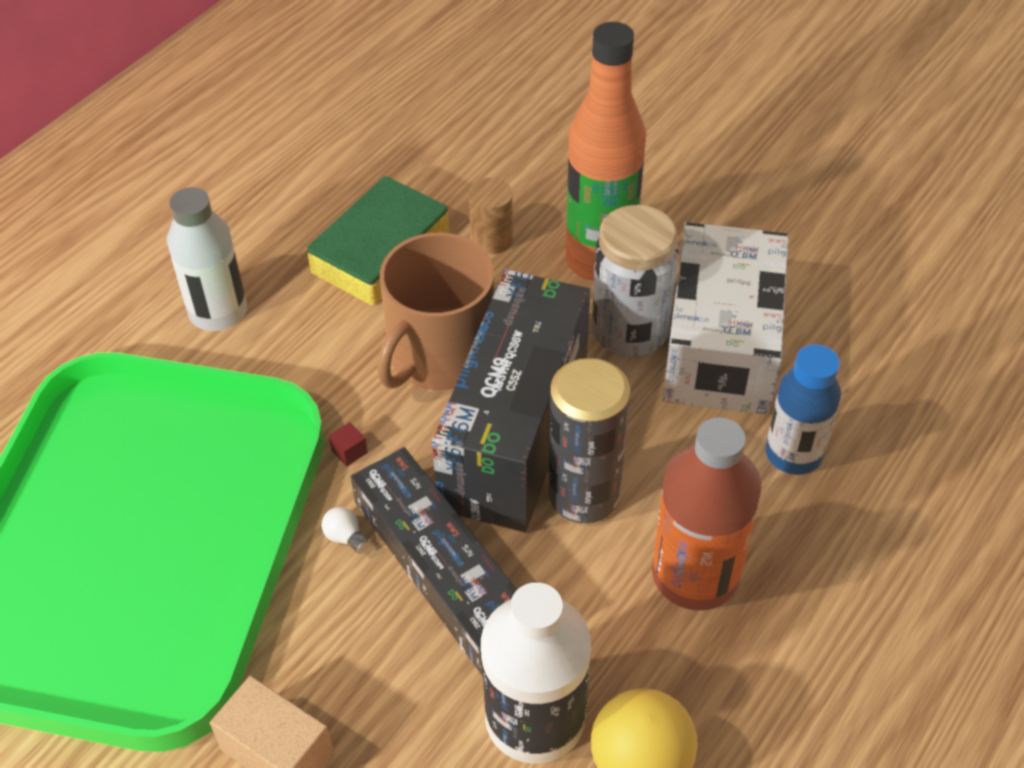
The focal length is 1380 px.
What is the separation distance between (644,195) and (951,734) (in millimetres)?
538

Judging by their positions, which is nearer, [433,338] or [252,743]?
[252,743]

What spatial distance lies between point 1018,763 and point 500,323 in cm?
46.1

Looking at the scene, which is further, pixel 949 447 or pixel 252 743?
pixel 949 447

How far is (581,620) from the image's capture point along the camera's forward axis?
843 millimetres

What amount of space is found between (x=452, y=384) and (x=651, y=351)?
16.2 cm

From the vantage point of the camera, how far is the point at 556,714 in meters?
0.847

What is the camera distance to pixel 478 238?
1174 millimetres

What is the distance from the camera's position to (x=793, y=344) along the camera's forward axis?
3.670ft

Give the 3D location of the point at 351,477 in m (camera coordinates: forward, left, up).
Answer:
(0.998, 0.116, -0.068)

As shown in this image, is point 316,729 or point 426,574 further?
point 426,574

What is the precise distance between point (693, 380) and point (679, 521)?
18.8 cm

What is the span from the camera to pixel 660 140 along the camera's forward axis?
1273 millimetres

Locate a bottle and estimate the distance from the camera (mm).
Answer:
(804, 411), 980 mm

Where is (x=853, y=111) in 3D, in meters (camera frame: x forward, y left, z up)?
(1.295, -0.320, 0.255)

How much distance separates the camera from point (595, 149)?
105.4 cm

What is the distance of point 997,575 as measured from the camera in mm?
983

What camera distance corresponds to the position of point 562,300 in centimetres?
103.1
